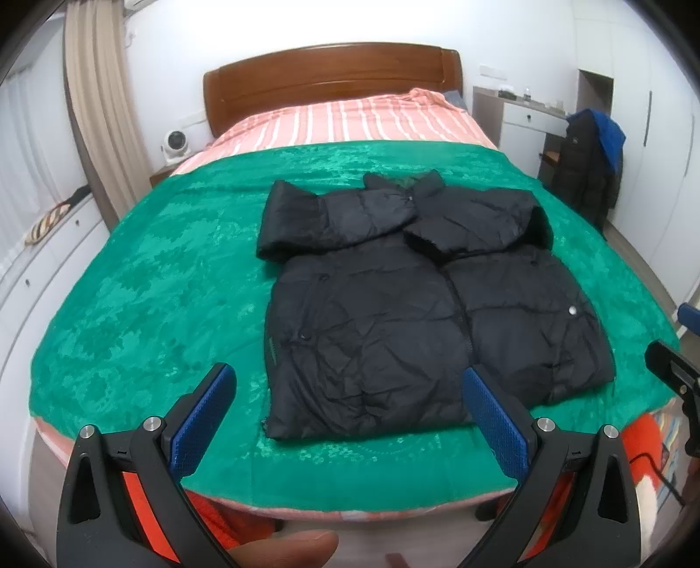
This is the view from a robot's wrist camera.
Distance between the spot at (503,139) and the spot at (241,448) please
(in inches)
79.6 inches.
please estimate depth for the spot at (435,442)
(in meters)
0.237 meters.
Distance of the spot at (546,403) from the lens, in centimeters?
22.9 centimeters.
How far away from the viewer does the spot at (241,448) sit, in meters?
0.257 meters.
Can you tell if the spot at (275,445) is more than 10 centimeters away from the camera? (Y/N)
Y.
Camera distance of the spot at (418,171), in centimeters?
79.0 centimeters.
